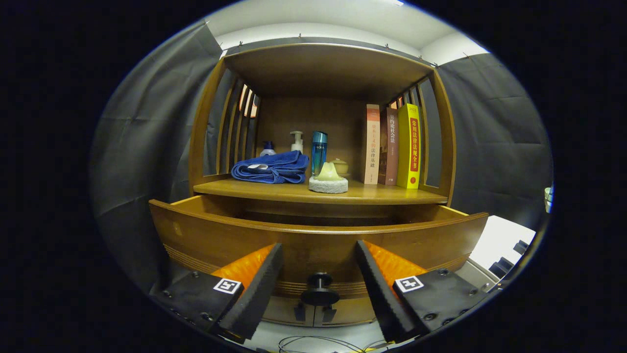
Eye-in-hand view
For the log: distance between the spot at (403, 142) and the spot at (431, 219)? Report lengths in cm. About 26.5cm, straight-line.
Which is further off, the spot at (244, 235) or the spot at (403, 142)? The more distant is the spot at (403, 142).
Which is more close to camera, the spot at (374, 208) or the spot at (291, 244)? The spot at (291, 244) is closer to the camera.
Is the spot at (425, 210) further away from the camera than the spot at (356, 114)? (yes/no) no
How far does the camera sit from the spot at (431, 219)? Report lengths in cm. It's roughly 29.2cm from the lens.
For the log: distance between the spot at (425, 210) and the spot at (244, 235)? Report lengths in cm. 38.0cm or so.
